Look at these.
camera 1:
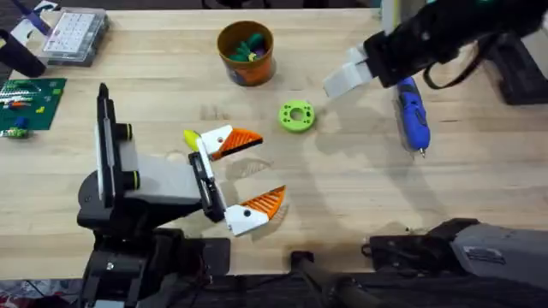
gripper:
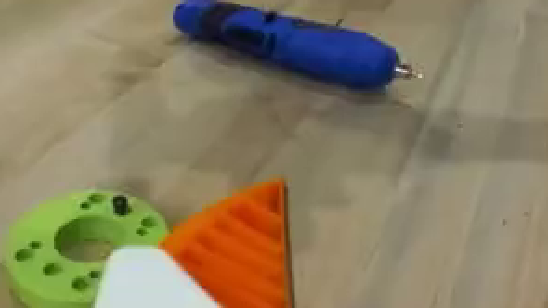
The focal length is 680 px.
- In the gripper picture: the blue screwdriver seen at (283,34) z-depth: 23 inches
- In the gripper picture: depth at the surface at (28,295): 14 inches
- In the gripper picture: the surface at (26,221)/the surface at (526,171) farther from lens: the surface at (526,171)
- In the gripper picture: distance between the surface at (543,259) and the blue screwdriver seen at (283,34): 11 inches
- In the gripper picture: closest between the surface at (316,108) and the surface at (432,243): the surface at (432,243)
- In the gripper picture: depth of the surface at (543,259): 16 inches
